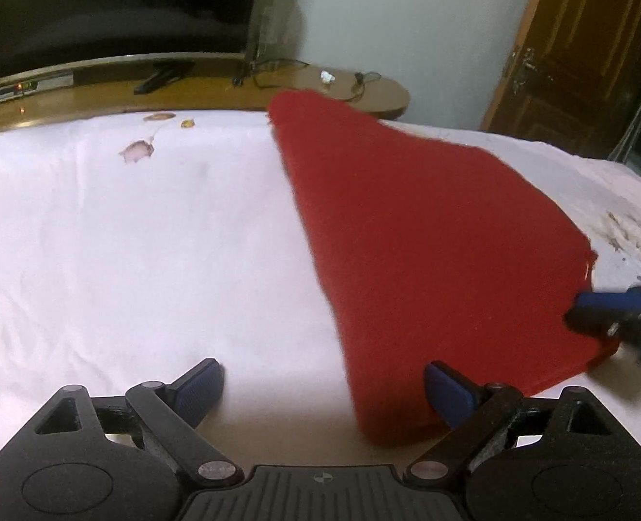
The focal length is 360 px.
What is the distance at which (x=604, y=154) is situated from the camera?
1391mm

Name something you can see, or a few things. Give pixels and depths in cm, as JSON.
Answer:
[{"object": "door", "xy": [580, 41], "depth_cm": 92.9}]

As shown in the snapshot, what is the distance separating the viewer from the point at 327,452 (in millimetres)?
127

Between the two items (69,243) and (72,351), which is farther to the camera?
(69,243)

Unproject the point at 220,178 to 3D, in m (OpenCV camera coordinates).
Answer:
(-0.071, -0.058, 0.249)

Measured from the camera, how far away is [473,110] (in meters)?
1.250

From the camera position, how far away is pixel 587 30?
2.939ft

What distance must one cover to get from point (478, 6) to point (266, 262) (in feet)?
4.148

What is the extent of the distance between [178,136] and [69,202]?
0.399 feet

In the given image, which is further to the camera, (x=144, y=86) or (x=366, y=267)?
(x=144, y=86)

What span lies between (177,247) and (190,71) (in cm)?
68.1

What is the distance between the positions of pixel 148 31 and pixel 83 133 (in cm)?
43.4

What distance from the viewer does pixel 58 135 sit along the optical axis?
27.3cm

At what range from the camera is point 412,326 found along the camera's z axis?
175mm

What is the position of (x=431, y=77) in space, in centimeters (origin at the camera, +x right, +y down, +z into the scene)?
(37.4, -62.9, 110.7)

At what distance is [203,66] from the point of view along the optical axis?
0.692 m

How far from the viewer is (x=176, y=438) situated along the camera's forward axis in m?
0.070
